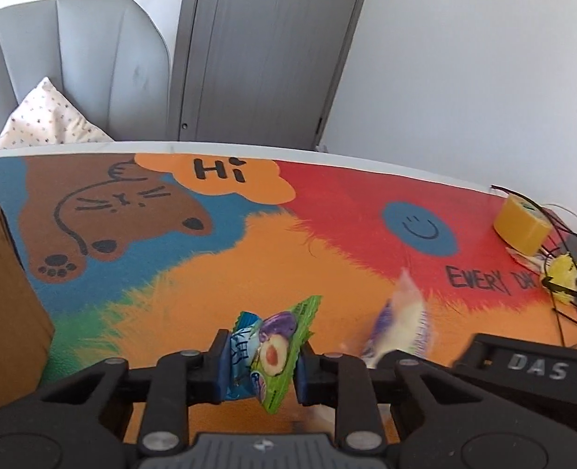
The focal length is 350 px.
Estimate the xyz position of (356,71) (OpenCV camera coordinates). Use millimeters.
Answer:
(346, -802, 1558)

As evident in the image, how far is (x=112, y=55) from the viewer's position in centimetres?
60.7

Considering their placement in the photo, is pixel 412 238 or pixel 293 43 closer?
pixel 412 238

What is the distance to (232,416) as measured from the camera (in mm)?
158

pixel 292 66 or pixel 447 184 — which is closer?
pixel 447 184

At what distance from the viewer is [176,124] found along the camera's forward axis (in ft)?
5.54

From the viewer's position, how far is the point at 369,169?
0.43 meters

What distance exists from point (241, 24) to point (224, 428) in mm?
1696

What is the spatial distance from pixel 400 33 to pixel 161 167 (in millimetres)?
1322

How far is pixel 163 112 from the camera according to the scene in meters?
0.69

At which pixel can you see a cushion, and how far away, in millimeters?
(49, 117), 526 millimeters

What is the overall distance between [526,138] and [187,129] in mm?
1556

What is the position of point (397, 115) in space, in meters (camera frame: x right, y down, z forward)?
(0.438, -0.473, 1.277)

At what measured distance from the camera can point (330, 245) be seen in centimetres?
28.7

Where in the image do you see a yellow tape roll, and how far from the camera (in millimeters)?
(520,227), 375 millimeters

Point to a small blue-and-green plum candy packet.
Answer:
[271,350]

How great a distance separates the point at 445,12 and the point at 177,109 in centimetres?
132.7

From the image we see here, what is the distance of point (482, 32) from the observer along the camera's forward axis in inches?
32.04

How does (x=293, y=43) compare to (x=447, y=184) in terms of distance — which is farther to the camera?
(x=293, y=43)

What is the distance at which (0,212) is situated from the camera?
3.70 inches

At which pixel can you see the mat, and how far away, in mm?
(220,243), 256 mm
